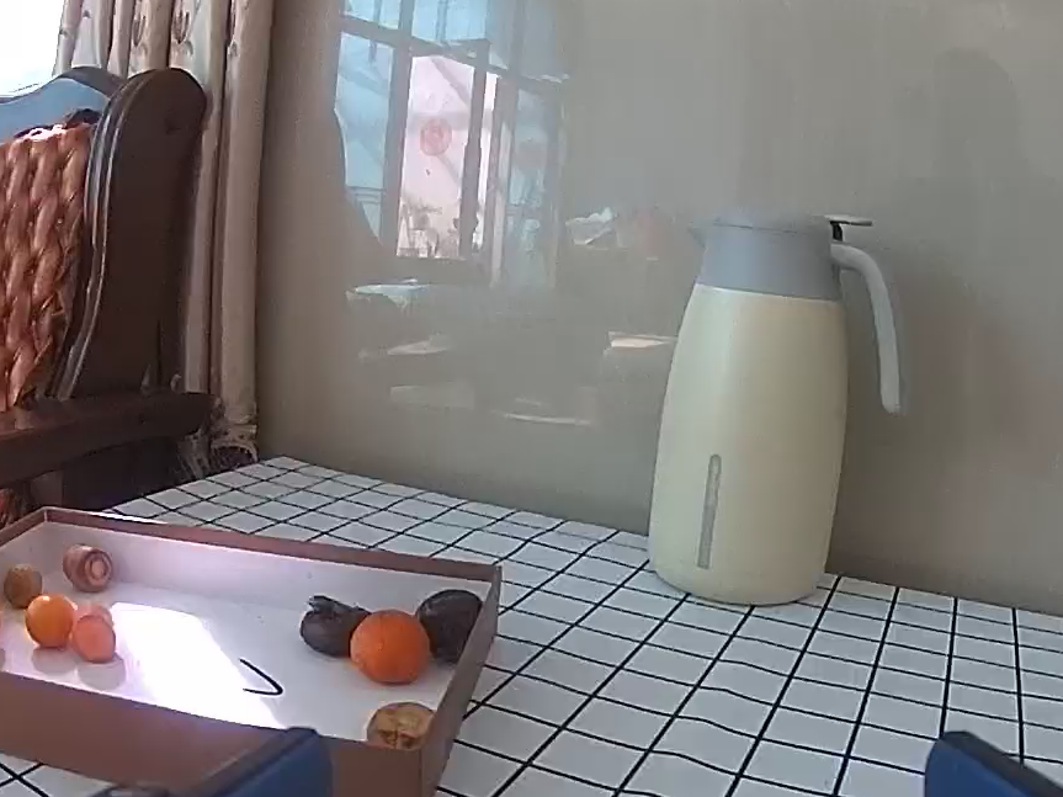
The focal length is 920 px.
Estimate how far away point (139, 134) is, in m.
0.74
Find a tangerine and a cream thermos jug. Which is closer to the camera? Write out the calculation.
Tangerine: pixel (391, 643), depth ≈ 46.8 cm
Cream thermos jug: pixel (753, 415), depth ≈ 60.1 cm
Depths: 46.8 < 60.1
Answer: tangerine
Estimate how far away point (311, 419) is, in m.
0.91
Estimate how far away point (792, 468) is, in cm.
61.2
